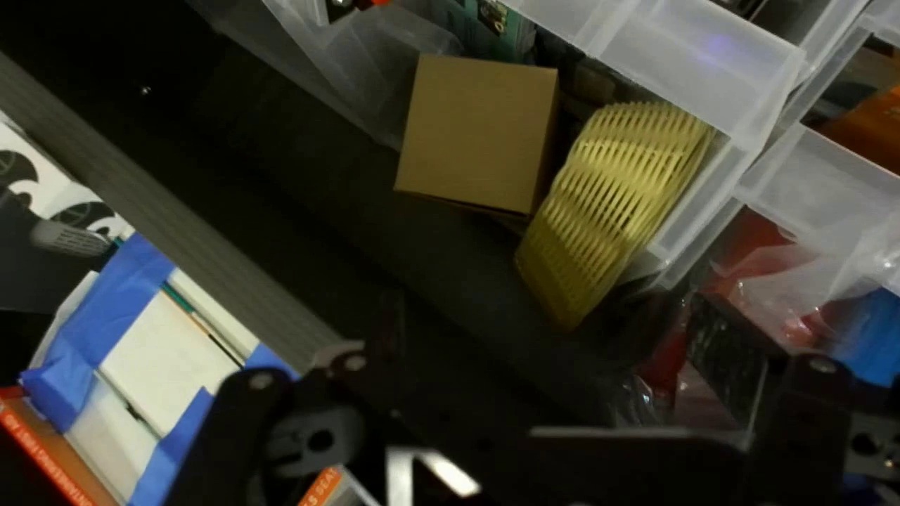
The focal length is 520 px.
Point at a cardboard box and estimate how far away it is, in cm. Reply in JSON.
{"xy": [477, 133], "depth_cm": 36.1}
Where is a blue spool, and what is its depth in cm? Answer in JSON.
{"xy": [875, 336], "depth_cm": 29.0}
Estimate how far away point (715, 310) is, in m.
0.144
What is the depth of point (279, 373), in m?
0.109
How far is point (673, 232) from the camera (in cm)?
25.6
